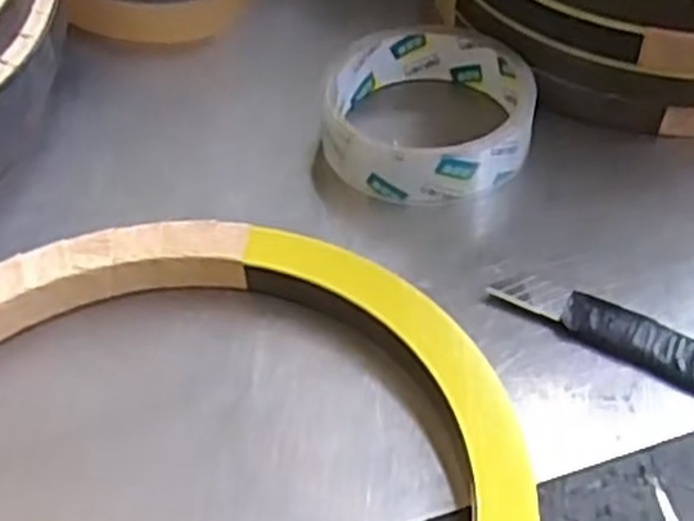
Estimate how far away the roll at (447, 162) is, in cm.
38.0
